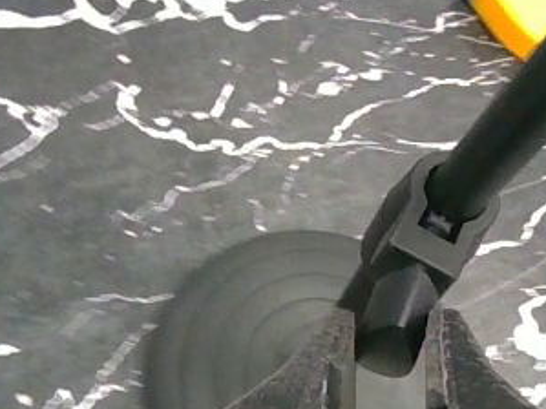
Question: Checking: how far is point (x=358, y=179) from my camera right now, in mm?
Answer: Point (x=358, y=179) sits about 321 millimetres away.

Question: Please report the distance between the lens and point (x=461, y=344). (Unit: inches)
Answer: It's roughly 4.6 inches from the lens.

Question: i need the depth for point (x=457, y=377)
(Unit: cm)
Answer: Around 10.1 centimetres.

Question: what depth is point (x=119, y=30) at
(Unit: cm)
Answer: About 33.7 centimetres.

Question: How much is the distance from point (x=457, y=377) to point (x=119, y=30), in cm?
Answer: Around 26.7 centimetres.

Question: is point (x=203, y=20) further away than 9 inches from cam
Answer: yes

